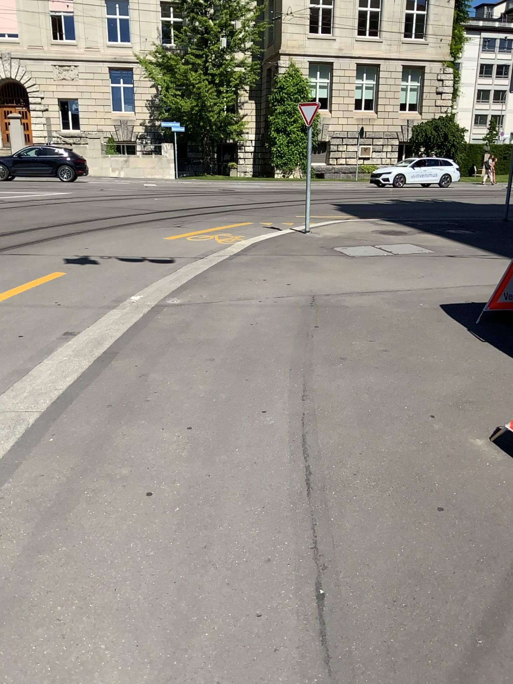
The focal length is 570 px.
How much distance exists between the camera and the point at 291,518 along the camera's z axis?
2320 mm

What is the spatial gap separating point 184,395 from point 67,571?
1515mm

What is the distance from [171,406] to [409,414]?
4.48 ft

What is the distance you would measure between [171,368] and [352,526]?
1933 millimetres

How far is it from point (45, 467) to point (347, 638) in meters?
1.64

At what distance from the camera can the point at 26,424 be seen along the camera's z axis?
315 centimetres

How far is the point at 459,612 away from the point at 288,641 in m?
0.58

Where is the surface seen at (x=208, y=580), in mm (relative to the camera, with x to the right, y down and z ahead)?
(-171, 836, 1982)

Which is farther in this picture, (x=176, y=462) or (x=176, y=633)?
(x=176, y=462)

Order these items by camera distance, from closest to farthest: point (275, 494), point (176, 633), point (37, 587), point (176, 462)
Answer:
point (176, 633) < point (37, 587) < point (275, 494) < point (176, 462)

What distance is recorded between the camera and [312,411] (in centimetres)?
325

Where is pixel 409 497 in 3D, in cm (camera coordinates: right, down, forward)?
(65, 68, 246)

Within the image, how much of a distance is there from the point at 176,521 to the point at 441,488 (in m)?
1.16

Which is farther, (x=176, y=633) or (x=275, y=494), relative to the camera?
(x=275, y=494)

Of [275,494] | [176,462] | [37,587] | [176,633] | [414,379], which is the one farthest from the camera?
[414,379]

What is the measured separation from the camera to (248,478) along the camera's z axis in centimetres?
260

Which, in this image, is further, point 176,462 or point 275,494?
point 176,462

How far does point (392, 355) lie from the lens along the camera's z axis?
4066 millimetres

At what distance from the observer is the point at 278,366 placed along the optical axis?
12.8 ft

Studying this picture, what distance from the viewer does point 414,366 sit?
3.89 m

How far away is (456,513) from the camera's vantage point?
234 cm

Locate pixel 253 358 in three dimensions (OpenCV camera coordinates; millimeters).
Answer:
(-27, 128, 4031)

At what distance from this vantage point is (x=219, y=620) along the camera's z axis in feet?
5.93
